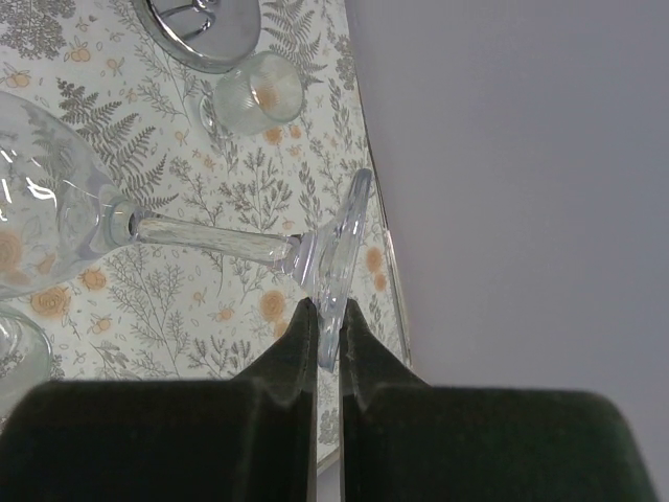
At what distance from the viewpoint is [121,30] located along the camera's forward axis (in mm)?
402

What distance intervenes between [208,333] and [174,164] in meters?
0.19

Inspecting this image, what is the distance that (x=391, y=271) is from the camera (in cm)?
69.2

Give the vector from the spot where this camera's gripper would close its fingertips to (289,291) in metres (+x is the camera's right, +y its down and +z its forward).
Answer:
(-0.059, 0.028, 0.397)

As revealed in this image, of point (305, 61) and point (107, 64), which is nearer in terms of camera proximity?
point (107, 64)

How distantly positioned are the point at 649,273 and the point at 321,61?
0.49 meters

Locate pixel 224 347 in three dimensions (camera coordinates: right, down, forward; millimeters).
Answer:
(-130, 108, 482)

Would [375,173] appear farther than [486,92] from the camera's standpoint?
Yes

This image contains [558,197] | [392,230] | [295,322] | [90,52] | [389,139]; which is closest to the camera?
[295,322]

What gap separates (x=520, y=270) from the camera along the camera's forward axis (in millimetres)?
558

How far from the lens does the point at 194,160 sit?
0.46 m

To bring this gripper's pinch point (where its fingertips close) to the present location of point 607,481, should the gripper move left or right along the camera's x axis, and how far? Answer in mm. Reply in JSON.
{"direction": "right", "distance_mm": 21}

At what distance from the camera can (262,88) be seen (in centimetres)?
38.6

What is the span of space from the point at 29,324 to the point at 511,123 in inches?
22.08

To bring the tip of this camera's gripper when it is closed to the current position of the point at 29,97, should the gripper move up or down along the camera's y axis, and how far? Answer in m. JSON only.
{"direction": "up", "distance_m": 0.156}

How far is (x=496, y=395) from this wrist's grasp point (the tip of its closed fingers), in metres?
0.12

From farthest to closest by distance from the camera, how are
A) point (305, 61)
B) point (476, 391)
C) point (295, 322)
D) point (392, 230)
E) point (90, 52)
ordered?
point (392, 230) → point (305, 61) → point (90, 52) → point (295, 322) → point (476, 391)

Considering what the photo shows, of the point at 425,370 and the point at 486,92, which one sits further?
the point at 425,370

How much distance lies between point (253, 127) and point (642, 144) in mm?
406

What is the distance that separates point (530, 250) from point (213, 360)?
42.3 centimetres

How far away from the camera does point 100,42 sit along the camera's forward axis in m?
0.39

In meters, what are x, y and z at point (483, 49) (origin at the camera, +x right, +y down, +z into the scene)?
(0.187, -0.259, 0.511)

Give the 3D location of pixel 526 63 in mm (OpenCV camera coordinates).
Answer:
(227, -228, 482)

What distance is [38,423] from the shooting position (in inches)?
1.28

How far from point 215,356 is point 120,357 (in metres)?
0.10

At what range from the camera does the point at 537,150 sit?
19.66 inches

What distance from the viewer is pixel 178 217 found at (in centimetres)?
44.3
